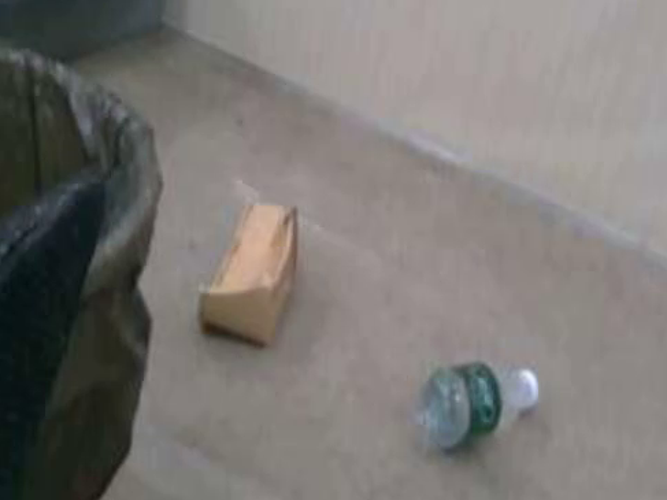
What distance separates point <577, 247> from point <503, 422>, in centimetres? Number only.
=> 51.9
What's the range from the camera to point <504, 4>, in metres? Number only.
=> 1.224
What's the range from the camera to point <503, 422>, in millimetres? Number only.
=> 738
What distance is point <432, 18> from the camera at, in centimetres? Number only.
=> 128.4
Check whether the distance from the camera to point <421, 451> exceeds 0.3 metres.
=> Yes
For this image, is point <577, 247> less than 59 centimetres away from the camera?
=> No
